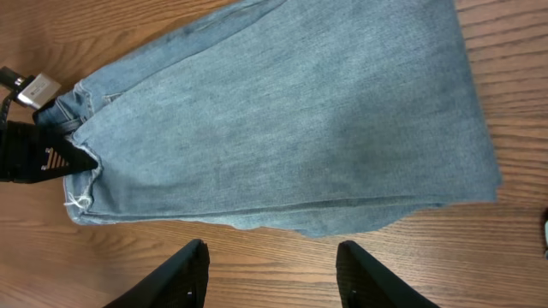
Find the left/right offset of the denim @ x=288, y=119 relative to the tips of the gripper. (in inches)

0.6 in right

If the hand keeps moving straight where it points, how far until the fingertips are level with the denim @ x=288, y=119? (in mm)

192 mm

